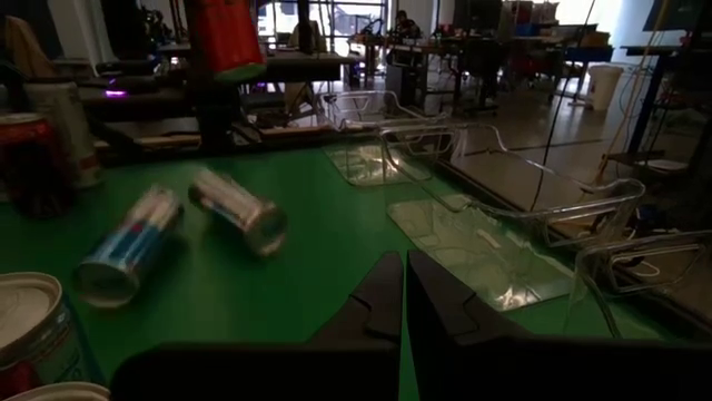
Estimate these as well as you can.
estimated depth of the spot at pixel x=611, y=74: 4.05 m
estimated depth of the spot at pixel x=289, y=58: 1.06 m
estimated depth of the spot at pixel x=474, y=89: 4.39 m
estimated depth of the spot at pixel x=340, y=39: 4.08 m
